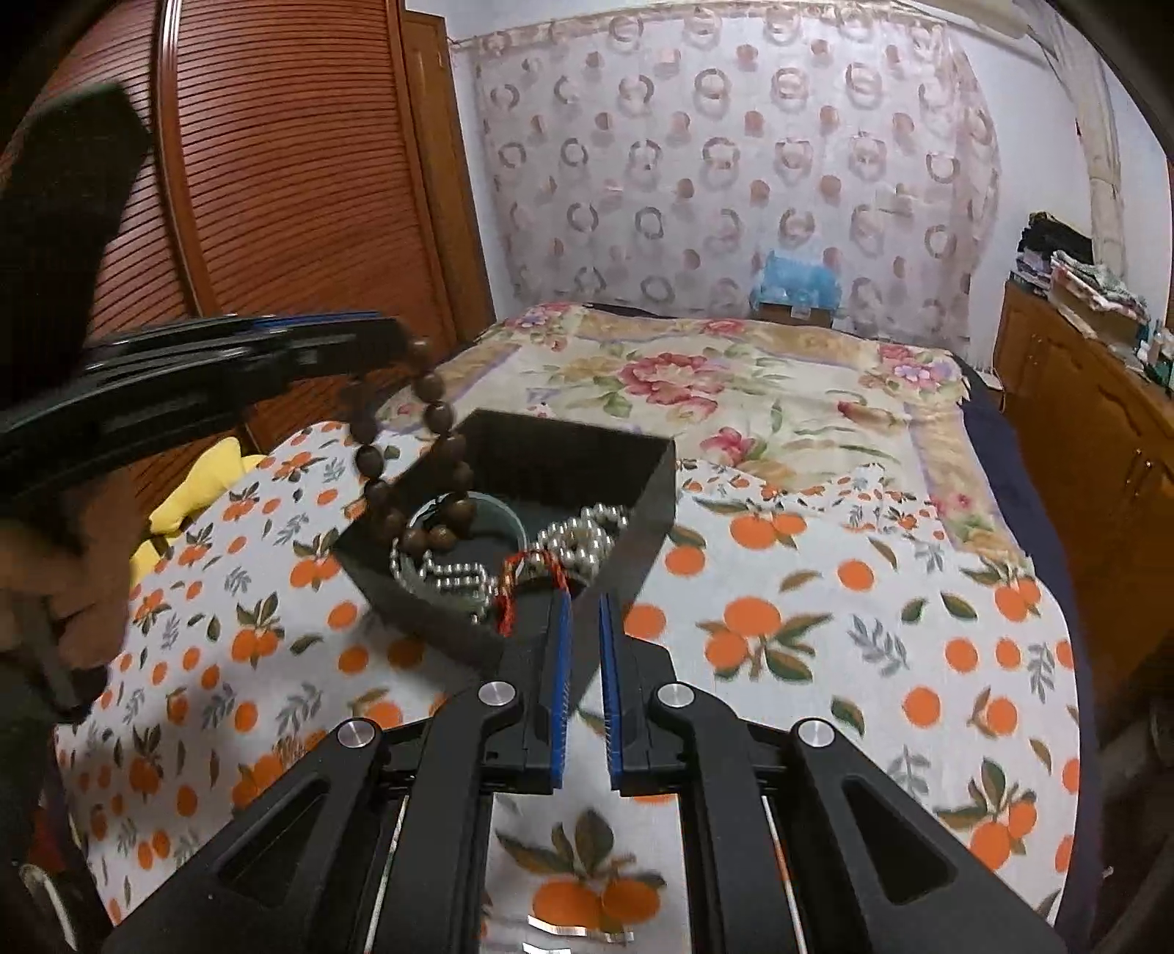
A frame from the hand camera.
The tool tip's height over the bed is 72 millimeters.
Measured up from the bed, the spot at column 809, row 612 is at 0 millimeters.
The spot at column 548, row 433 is 48 millimeters above the bed.
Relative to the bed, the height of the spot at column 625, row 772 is 105 millimeters.
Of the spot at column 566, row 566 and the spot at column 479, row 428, the spot at column 566, row 566 is lower.
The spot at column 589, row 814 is 0 millimeters above the bed.
